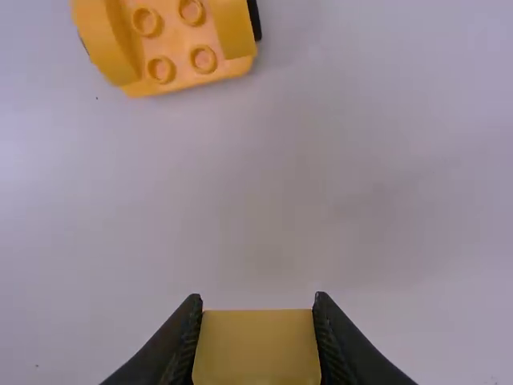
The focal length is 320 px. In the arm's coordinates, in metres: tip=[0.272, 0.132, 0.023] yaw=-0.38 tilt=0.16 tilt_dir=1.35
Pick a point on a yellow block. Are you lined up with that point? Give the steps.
Yellow block: pixel (256, 346)
Where the gripper would land: (259, 311)
Gap right in the image ≈ -0.001 m
Gap up in the image ≈ -0.001 m
Image right, in the arm's axes = (cos(yaw), sin(yaw)) = (cos(-0.38), sin(-0.38)) = (0.929, -0.371)
Image up, in the arm's axes = (-sin(yaw), cos(yaw)) = (0.371, 0.929)
Move = gap right * image right + gap up * image up = -0.001 * (0.929, -0.371) + (-0.001) * (0.371, 0.929) = (-0.001, -0.001) m
Goal = tip + move = (0.272, 0.132) + (-0.001, -0.001) = (0.271, 0.131) m
Length of the move = sqrt((-0.001)^2 + (-0.001)^2) = 0.001 m
Lined up (within 0.02 m)? 0.001 < 0.02, so yes
